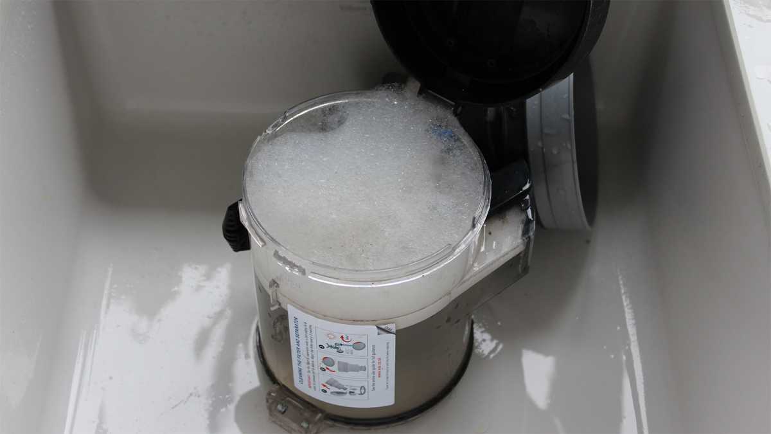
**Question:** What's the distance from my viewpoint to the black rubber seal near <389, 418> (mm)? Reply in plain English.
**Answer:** The distance from the camera to the black rubber seal near <389, 418> is 804 millimeters.

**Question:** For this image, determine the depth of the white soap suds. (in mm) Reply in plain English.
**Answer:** The white soap suds lies at roughly 730 millimeters from the camera.

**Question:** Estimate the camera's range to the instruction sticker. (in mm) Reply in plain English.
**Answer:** The instruction sticker appears at a camera distance of 734 millimeters.

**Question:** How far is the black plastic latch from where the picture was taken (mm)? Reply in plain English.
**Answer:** The range from the camera to the black plastic latch is 746 millimeters.

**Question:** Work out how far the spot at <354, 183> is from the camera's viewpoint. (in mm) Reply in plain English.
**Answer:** In camera coordinates, the spot at <354, 183> has a depth of 729 millimeters.

